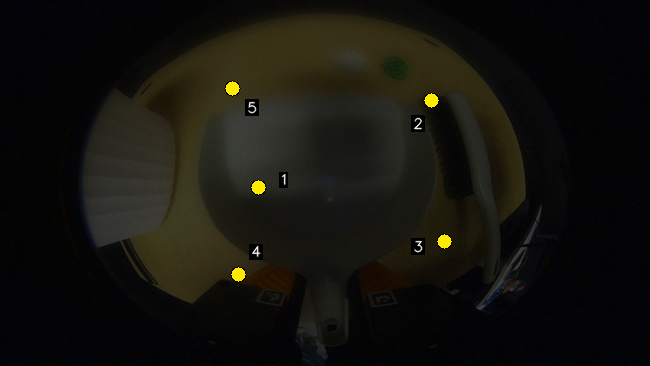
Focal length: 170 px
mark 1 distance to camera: 14.4 cm
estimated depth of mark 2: 15.1 cm
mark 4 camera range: 14.1 cm
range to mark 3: 16.3 cm
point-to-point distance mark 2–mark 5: 26.1 cm
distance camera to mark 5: 14.4 cm
